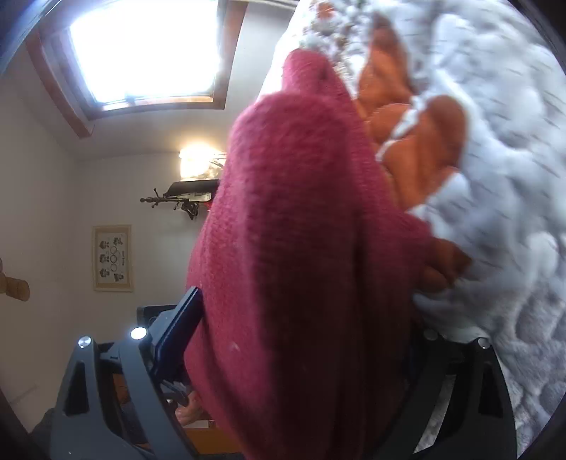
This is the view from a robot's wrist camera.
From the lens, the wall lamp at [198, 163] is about 279cm away.
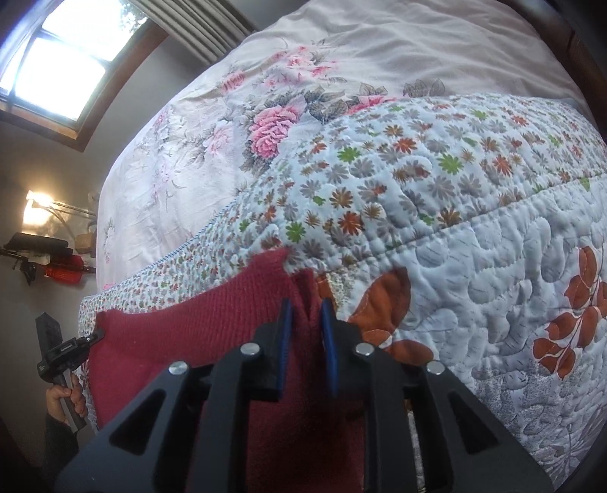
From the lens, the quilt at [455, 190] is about 10cm away.
